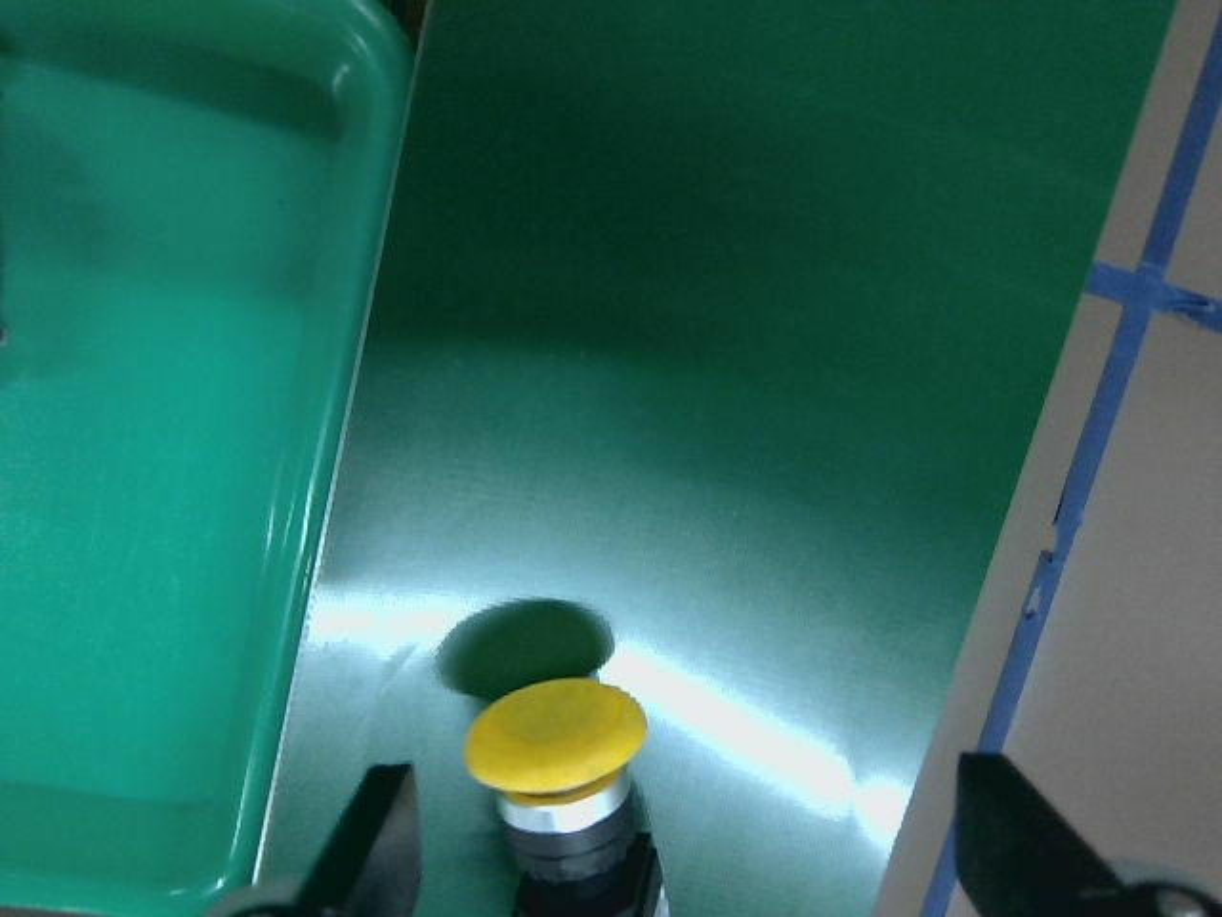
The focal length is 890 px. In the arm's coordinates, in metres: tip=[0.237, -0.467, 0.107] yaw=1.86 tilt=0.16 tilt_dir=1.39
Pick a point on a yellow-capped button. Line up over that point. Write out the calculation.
Yellow-capped button: at (554, 736)
Spot straight below the gripper: (641, 681)
Gap right in the picture ≈ -0.021 m
Gap up in the picture ≈ -0.003 m
Picture right, in the arm's axes = (cos(yaw), sin(yaw)) = (cos(1.86), sin(1.86)) = (-0.285, 0.958)
Picture up, in the arm's axes = (-sin(yaw), cos(yaw)) = (-0.958, -0.285)
Move = gap right × picture right + gap up × picture up = -0.021 × (-0.285, 0.958) + (-0.003) × (-0.958, -0.285) = (0.009, -0.019) m
Target = tip + move = (0.237, -0.467) + (0.009, -0.019) = (0.246, -0.486) m
Distance to move = √(0.009² + (-0.019)²) = 0.021 m
Already lined up (within 0.02 m)? 0.021 ≥ 0.02, so no
